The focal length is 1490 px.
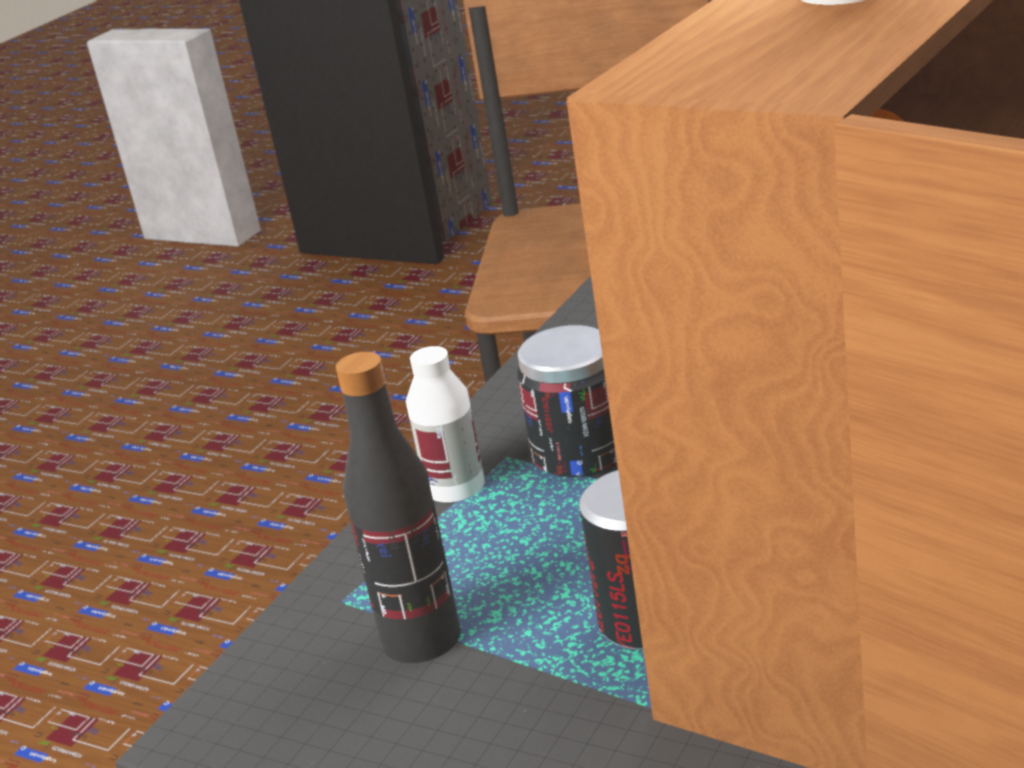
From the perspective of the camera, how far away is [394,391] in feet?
9.987

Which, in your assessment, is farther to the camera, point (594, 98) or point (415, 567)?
point (415, 567)

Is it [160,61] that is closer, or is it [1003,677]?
[1003,677]

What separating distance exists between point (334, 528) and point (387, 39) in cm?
123.0

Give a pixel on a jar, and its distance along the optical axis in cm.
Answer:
[566, 401], 121.4 cm

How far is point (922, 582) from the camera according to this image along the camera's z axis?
787 mm

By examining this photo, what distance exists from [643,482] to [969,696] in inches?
8.55

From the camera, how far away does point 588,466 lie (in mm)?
1245

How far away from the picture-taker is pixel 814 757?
919mm

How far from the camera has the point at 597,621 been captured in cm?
107.2

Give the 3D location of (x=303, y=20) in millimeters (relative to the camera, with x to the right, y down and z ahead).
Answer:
(-475, -828, 3398)

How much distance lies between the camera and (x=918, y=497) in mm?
762

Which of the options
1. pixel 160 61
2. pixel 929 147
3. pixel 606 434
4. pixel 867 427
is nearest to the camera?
pixel 929 147

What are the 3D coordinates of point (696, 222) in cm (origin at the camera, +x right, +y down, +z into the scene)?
(9.6, -8.4, 77.4)

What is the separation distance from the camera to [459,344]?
3185 millimetres

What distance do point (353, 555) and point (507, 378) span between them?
293 mm

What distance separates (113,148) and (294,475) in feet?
7.684

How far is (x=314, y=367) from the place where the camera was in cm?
319.5
